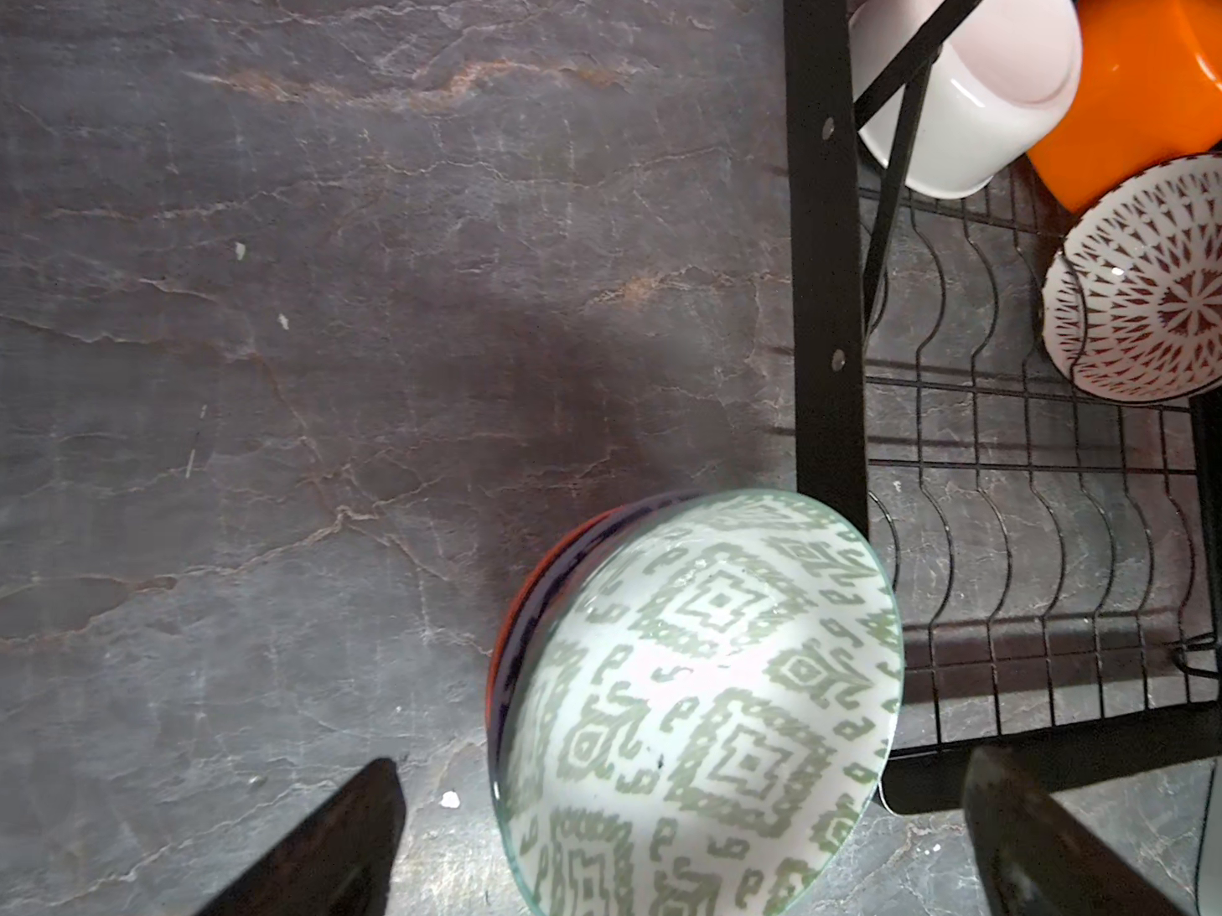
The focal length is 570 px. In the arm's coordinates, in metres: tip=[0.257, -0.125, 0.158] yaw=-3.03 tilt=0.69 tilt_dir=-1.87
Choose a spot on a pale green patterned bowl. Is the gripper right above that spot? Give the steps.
Pale green patterned bowl: at (710, 687)
Spot straight below the gripper: (593, 687)
Error right in the picture ≈ 0.038 m
Error up in the picture ≈ -0.003 m
Picture right, in the arm's axes = (cos(yaw), sin(yaw)) = (cos(-3.03), sin(-3.03)) = (-0.994, -0.111)
Picture up, in the arm's axes = (-sin(yaw), cos(yaw)) = (0.111, -0.994)
Move = error right * picture right + error up * picture up = 0.038 * (-0.994, -0.111) + (-0.003) * (0.111, -0.994) = (-0.038, -0.001) m
Goal = tip + move = (0.257, -0.125) + (-0.038, -0.001) = (0.219, -0.126) m
Distance to move = sqrt((-0.038)^2 + (-0.001)^2) = 0.038 m
Lined up (within 0.02 m)? 0.038 >= 0.02, so no
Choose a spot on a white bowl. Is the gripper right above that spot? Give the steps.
White bowl: at (1006, 73)
Spot straight below the gripper: (593, 687)
Error right in the picture ≈ 0.175 m
Error up in the picture ≈ 0.232 m
Picture right, in the arm's axes = (cos(yaw), sin(yaw)) = (cos(-3.03), sin(-3.03)) = (-0.994, -0.111)
Picture up, in the arm's axes = (-sin(yaw), cos(yaw)) = (0.111, -0.994)
Move = error right * picture right + error up * picture up = 0.175 * (-0.994, -0.111) + 0.232 * (0.111, -0.994) = (-0.148, -0.250) m
Goal = tip + move = (0.257, -0.125) + (-0.148, -0.250) = (0.109, -0.375) m
Distance to move = sqrt((-0.148)^2 + (-0.250)^2) = 0.291 m
Lined up (within 0.02 m)? 0.291 >= 0.02, so no
